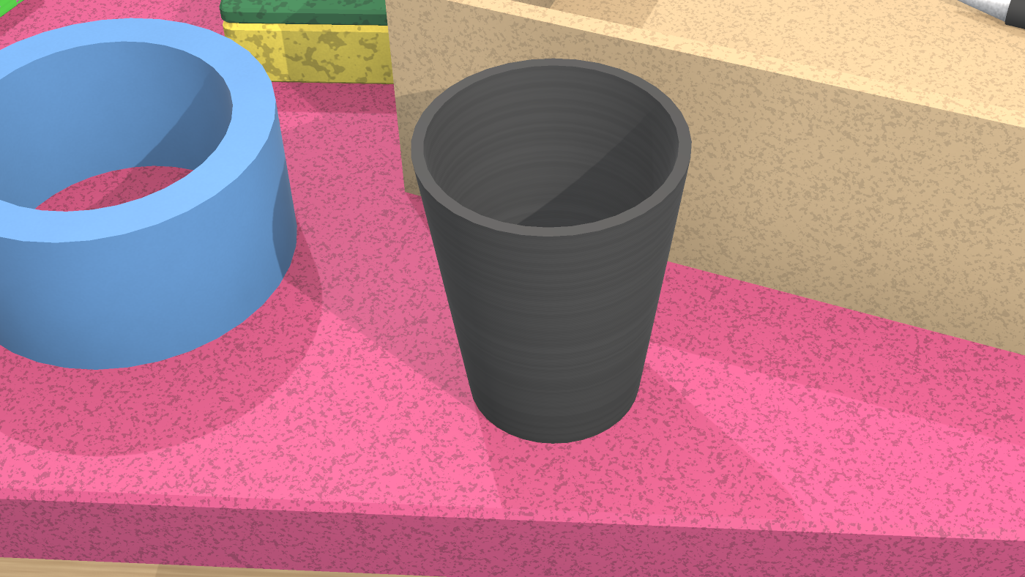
> For the point at (537, 21) and the cup at (552, 286), which is farther from the camera? Tell me briefly.
The point at (537, 21).
> Out of the point at (594, 435) and the point at (186, 168), which one is the farther away? Tell me briefly.
The point at (186, 168) sits farther back.
> What is the depth value of the point at (293, 161) (centimeters)? Tell me briefly.
Depth: 49.5cm.
> is the point at (351, 460) behind the point at (611, 231) depth-wise
True or false?
true
